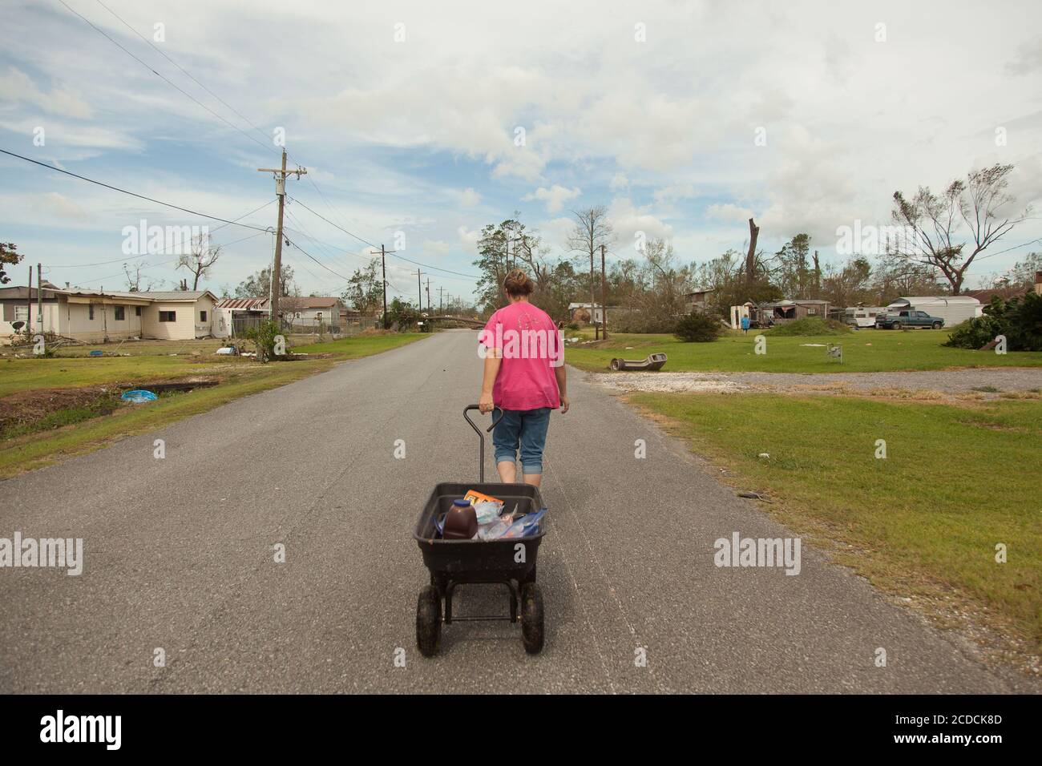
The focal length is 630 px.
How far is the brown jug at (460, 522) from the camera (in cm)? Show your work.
Edge pixels: (461, 499), (461, 540)
True size ≈ 21.7 cm
Size in the image = 540 - 499 = 41 px
Depth = focal length · true size / size in the image = 630 · 21.7 / 41 = 333.4 cm
